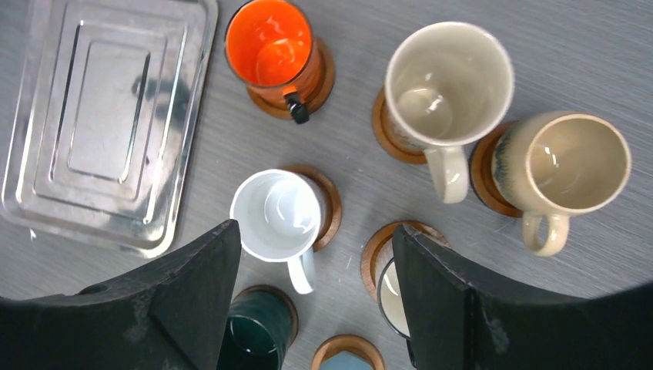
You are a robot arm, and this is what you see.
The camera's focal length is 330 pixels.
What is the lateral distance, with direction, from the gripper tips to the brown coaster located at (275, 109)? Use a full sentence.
The lateral move that lines the hand up with the brown coaster located at (275, 109) is 5.3 centimeters left.
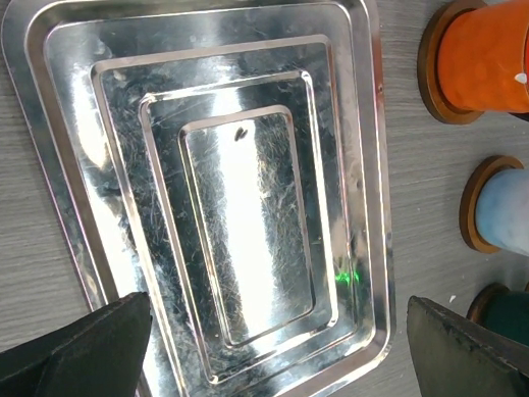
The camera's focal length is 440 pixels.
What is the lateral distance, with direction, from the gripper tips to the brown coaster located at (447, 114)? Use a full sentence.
The lateral move that lines the hand up with the brown coaster located at (447, 114) is 15.5 centimeters right.
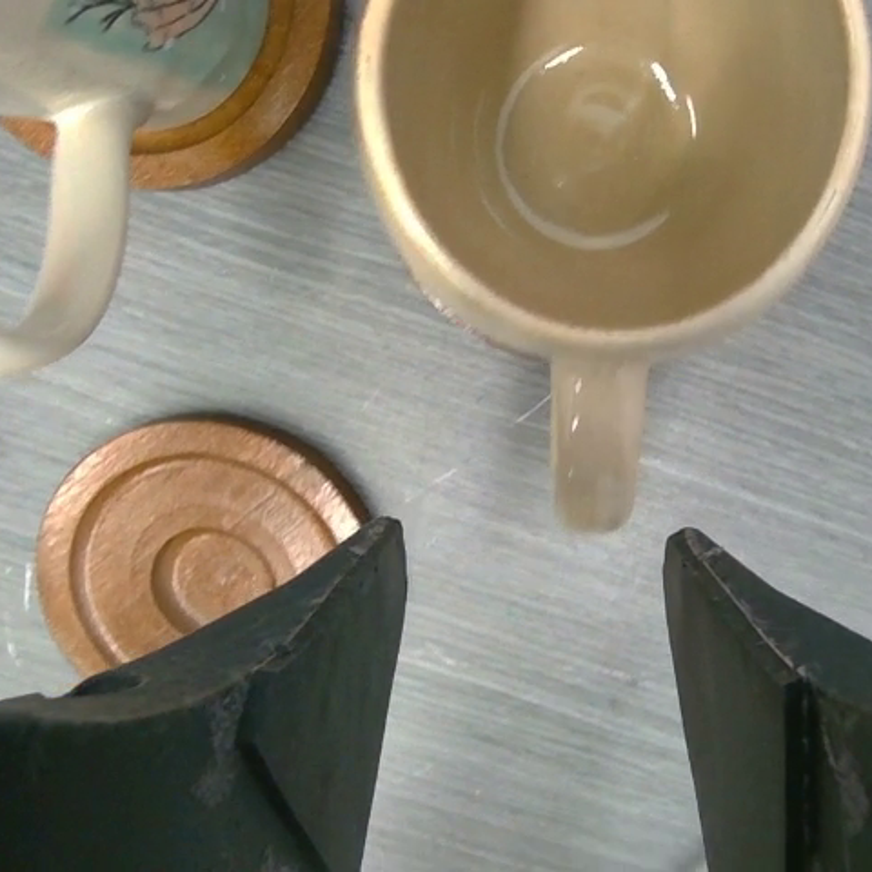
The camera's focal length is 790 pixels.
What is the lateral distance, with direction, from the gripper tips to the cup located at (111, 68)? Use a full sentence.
The lateral move that lines the hand up with the cup located at (111, 68) is 8.4 centimeters left.
